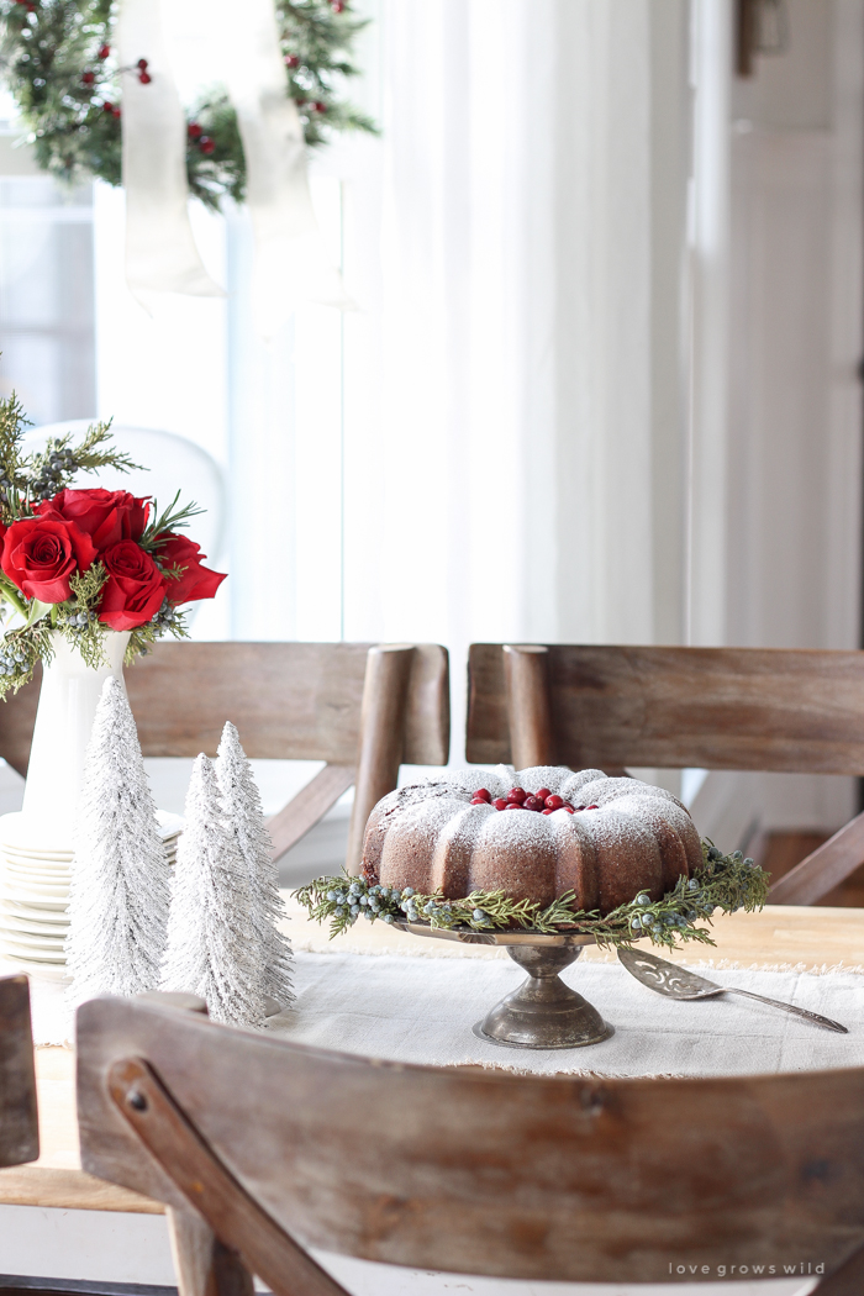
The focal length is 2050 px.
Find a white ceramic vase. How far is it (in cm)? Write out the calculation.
Location: (63, 739)
Edges: (37, 848), (110, 630)
Size in pixels = sqrt((110 - 37)^2 + (848 - 630)^2) = 230 px
Real size: about 18.7 cm
Depth = focal length * real size / size in pixels = 2050 * 18.7 / 230 = 166.7 cm
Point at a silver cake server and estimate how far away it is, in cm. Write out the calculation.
Location: (701, 984)
Edges: (618, 958), (846, 1028)
Size in pixels = sqrt((846 - 618)^2 + (1028 - 958)^2) = 239 px
Real size: about 18.6 cm
Depth = focal length * real size / size in pixels = 2050 * 18.6 / 239 = 159.5 cm
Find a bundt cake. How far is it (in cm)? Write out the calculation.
Location: (531, 836)
Edges: (365, 833), (697, 838)
Size in pixels = sqrt((697 - 365)^2 + (838 - 833)^2) = 332 px
Real size: about 23.4 cm
Depth = focal length * real size / size in pixels = 2050 * 23.4 / 332 = 144.5 cm
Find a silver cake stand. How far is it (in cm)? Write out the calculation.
Location: (535, 992)
Edges: (395, 923), (600, 1042)
Size in pixels = sqrt((600 - 395)^2 + (1042 - 923)^2) = 237 px
Real size: about 17.2 cm
Depth = focal length * real size / size in pixels = 2050 * 17.2 / 237 = 148.8 cm
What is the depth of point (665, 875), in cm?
144.3
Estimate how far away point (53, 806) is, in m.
1.66
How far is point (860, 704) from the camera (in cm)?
217.4
